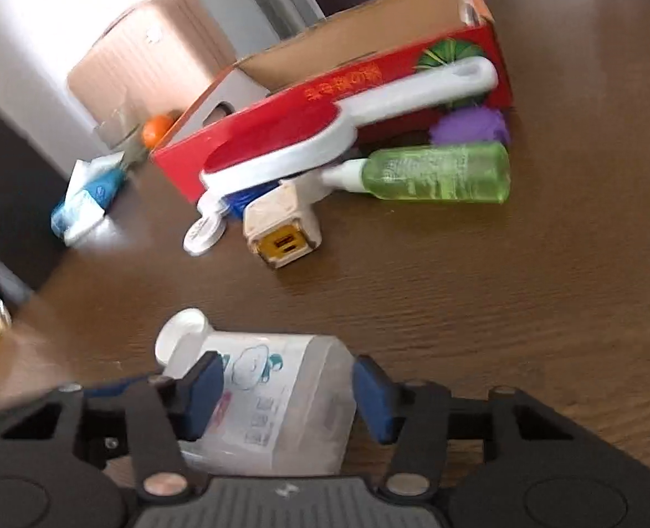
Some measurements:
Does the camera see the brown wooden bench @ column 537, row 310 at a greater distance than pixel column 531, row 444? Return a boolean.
True
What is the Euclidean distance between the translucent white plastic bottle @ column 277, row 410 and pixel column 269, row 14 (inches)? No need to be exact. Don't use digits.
One hundred fifty-four inches.
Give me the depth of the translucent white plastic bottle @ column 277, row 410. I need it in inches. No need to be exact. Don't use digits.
Six inches.
